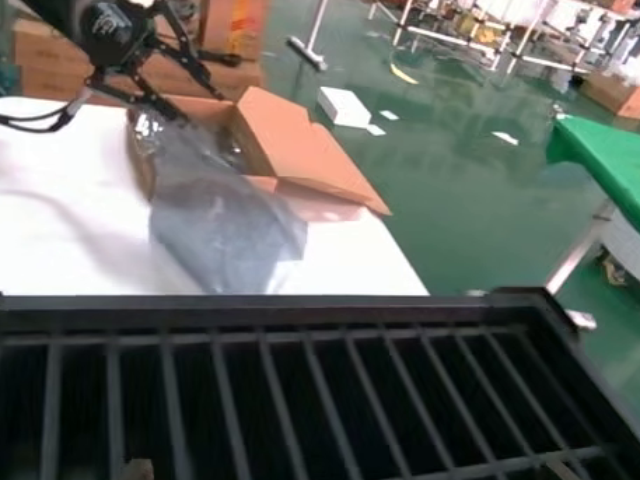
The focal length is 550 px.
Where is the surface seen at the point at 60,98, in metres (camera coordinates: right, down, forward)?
(-0.961, -0.525, 2.003)

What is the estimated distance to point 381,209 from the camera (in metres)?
0.931

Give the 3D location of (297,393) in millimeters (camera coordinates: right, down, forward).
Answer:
(-19, 128, 454)

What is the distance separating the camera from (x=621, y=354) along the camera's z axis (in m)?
2.025

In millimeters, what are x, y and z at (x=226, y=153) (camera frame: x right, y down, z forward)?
(-160, -148, 933)

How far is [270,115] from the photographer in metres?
0.982

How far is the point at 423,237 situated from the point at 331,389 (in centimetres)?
188.6

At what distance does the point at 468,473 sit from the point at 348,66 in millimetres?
3596

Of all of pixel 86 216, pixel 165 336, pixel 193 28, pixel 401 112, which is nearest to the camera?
pixel 165 336

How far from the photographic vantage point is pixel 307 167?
877 mm

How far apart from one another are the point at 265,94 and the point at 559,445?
31.13 inches

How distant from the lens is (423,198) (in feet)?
8.473

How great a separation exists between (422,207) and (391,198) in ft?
0.484

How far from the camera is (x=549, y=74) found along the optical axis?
518.6 cm

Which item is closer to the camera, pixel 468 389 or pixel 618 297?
pixel 468 389

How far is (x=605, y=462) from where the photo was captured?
458 mm

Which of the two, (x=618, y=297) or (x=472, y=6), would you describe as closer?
(x=618, y=297)

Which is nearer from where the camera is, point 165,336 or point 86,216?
point 165,336

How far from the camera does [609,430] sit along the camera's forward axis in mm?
476

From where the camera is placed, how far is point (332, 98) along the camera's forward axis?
3.091 m

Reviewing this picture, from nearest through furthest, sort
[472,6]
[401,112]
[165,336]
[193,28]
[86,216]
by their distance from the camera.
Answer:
1. [165,336]
2. [86,216]
3. [193,28]
4. [401,112]
5. [472,6]

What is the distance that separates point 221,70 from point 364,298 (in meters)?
1.779

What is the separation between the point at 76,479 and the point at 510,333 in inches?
16.26
